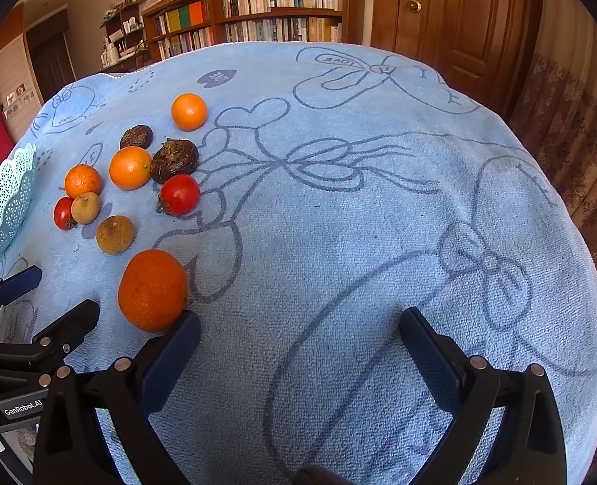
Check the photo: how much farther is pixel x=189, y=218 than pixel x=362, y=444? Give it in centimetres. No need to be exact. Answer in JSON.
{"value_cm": 7}

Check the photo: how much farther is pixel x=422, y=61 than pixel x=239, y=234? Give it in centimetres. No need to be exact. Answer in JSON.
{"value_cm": 74}

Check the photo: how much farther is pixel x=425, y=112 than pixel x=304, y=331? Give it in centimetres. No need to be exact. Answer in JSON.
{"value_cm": 11}

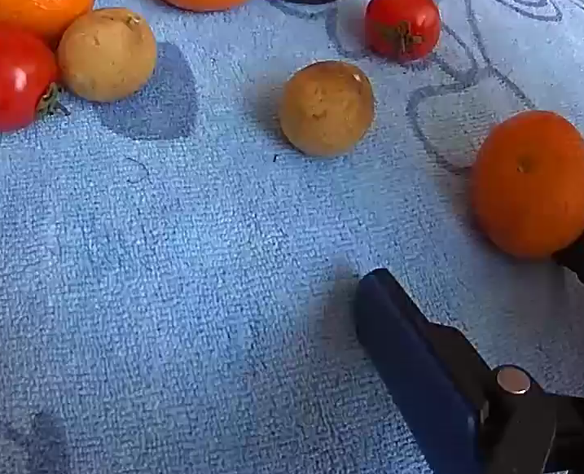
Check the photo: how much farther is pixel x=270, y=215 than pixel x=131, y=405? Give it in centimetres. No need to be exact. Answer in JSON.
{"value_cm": 3}

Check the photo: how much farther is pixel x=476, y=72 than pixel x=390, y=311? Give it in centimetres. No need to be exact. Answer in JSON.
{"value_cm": 7}

